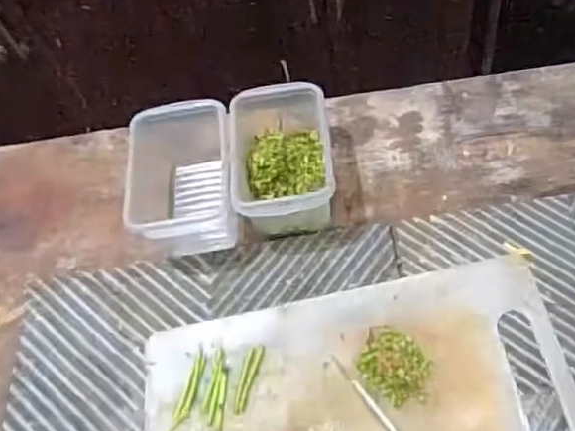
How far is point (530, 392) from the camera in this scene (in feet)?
1.91

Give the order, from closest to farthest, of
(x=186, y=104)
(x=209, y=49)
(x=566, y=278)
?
(x=566, y=278) < (x=186, y=104) < (x=209, y=49)

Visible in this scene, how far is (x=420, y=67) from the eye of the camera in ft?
4.30

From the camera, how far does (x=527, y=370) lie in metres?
0.59

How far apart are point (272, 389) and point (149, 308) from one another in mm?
162

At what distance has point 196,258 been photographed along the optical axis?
71.5cm

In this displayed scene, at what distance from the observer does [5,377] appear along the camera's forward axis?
70.3cm

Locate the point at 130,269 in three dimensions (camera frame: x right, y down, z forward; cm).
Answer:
(-16.7, 5.5, 72.3)

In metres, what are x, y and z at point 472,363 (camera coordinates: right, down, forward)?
(0.180, 0.140, 0.601)

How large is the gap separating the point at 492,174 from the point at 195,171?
1.184 feet

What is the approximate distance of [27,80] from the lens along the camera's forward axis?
4.571ft

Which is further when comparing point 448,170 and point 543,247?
point 448,170

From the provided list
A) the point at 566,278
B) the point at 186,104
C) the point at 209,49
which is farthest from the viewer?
the point at 209,49

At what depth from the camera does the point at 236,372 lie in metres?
0.64

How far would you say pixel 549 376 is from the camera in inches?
22.85

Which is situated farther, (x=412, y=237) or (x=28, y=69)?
(x=28, y=69)

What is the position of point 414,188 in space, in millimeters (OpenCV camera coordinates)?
(151, -33, 716)

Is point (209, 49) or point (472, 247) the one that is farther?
point (209, 49)

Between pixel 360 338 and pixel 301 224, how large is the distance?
0.471ft

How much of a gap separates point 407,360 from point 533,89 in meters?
0.38

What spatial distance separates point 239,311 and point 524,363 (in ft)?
0.95

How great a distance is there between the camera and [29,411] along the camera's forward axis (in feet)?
2.18

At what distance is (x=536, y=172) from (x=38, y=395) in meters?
0.57
